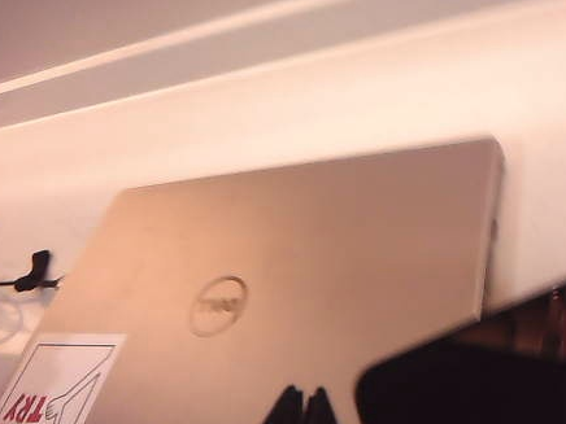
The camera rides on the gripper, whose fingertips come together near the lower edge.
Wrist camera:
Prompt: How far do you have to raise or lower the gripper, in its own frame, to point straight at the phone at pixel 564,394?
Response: 4.8 in down.

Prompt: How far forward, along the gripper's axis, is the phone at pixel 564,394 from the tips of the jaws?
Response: 4.1 in forward.

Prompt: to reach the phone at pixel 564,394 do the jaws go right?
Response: yep

